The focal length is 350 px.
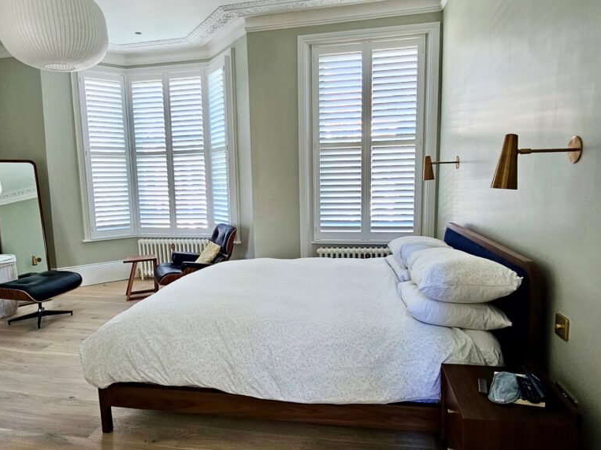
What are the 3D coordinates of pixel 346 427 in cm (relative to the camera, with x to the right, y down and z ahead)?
(27, 119, 206)

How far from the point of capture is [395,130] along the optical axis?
3.77 m

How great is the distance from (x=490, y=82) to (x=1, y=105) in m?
5.52

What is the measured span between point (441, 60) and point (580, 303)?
3027 mm

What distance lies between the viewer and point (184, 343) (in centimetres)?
187

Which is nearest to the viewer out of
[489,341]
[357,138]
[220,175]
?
[489,341]

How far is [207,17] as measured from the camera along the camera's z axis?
3952 mm

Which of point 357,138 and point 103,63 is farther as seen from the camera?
point 103,63

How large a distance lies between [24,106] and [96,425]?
13.9 feet

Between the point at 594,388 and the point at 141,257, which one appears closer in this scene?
the point at 594,388

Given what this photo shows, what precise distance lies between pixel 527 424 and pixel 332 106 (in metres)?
3.35

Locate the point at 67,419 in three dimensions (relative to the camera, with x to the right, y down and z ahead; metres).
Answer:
(-1.43, 1.20, 2.16)

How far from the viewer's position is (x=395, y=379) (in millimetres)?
1691

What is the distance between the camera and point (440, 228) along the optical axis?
367 cm

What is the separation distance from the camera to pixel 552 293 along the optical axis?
1494 mm

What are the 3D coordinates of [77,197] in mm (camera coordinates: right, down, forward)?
(-2995, -365, 4724)

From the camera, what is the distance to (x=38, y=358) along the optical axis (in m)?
2.94

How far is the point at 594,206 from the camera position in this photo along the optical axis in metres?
1.22

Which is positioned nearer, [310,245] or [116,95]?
[310,245]

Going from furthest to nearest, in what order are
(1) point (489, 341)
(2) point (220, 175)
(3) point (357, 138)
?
(2) point (220, 175) → (3) point (357, 138) → (1) point (489, 341)

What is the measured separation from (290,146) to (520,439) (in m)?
3.33

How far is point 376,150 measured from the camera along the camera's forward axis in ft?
12.5

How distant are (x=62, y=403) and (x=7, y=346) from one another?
1363 millimetres
